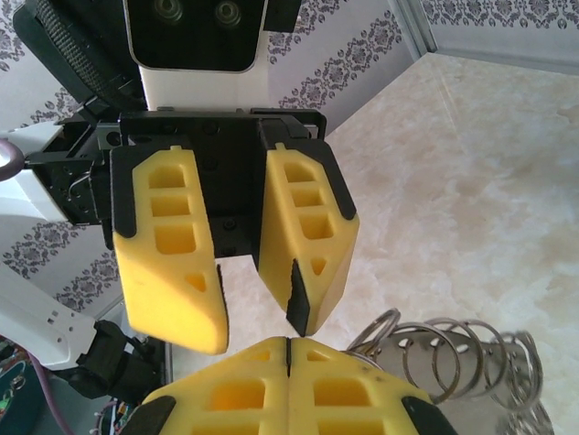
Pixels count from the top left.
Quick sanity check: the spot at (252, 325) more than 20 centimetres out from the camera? yes
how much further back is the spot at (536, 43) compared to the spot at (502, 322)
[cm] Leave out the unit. 19.9
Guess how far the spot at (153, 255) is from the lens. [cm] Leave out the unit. 9.4
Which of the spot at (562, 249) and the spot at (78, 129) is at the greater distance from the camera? spot at (562, 249)
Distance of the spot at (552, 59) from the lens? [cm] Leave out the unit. 51.4
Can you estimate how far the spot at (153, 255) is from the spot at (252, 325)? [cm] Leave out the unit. 44.8
